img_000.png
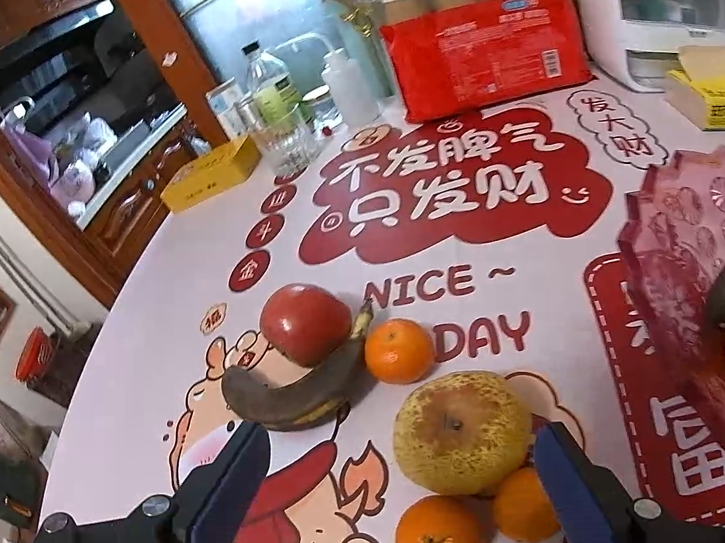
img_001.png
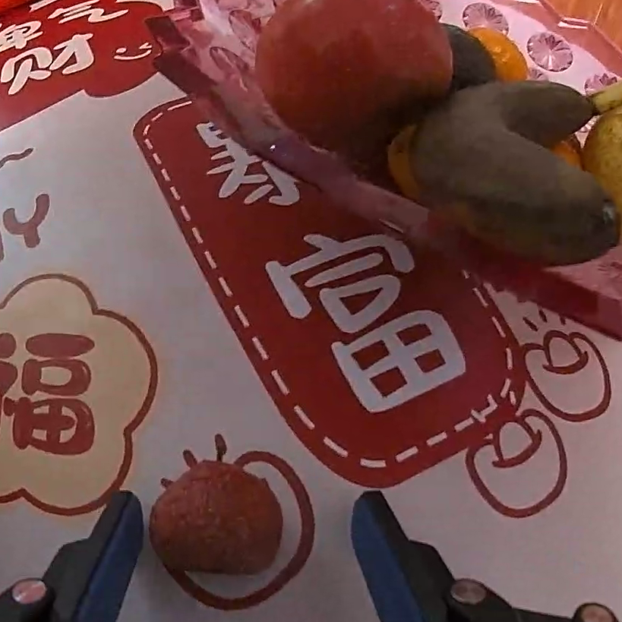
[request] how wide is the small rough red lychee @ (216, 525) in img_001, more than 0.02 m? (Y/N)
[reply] Y
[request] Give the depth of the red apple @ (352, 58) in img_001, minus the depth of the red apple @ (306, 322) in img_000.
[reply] -0.15 m
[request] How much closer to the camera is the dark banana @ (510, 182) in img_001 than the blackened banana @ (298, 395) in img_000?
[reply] 0.18 m
